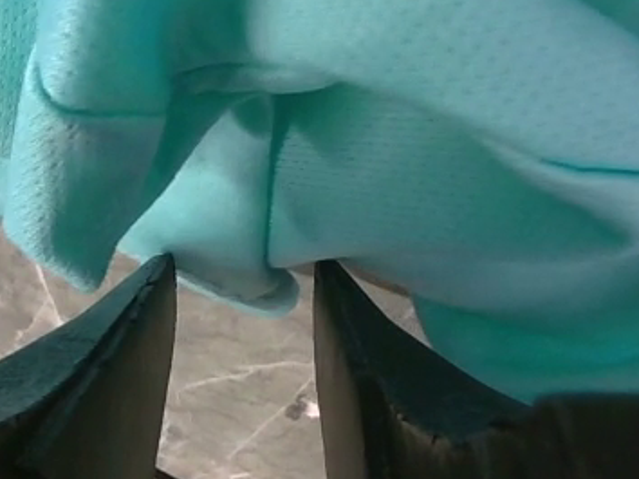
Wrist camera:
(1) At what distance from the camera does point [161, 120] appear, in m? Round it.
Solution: Approx. 0.09 metres.
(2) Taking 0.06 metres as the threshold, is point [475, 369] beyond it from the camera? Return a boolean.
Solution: True
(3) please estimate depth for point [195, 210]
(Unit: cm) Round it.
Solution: Approx. 13 centimetres.
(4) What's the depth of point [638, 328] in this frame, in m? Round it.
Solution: Approx. 0.11 metres.
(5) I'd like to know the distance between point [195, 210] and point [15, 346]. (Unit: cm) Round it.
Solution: Approx. 15 centimetres.
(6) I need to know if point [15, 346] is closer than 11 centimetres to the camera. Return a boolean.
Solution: False
